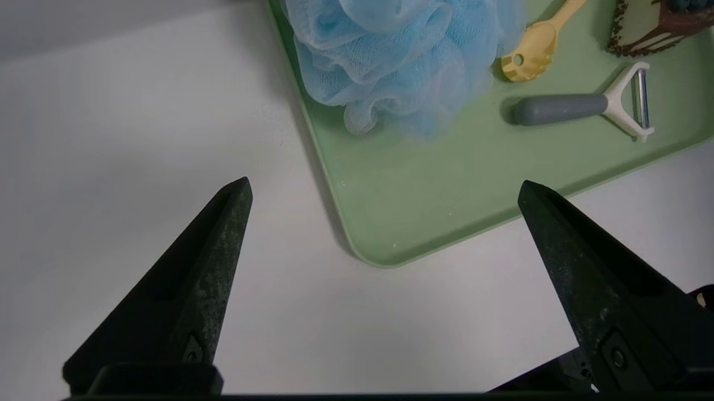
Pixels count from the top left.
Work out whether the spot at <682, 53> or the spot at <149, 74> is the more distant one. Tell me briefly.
Probably the spot at <682, 53>.
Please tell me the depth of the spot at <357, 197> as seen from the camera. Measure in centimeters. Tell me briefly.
Around 28.1 cm.
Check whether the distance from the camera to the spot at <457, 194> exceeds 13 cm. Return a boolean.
True
